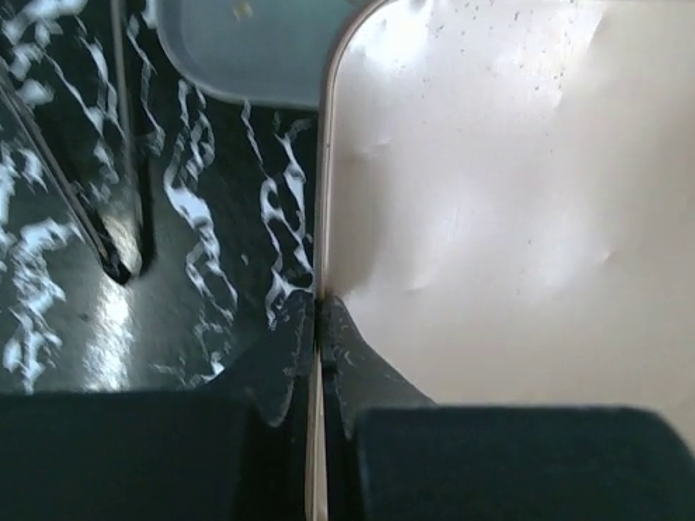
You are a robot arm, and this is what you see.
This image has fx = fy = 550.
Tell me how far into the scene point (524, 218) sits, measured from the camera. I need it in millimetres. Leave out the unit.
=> 135
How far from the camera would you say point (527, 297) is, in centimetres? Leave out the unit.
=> 14.3
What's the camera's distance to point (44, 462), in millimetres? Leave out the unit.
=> 32
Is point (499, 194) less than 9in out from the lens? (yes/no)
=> yes
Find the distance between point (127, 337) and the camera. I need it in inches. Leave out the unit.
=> 12.1
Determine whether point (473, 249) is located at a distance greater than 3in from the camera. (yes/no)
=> yes
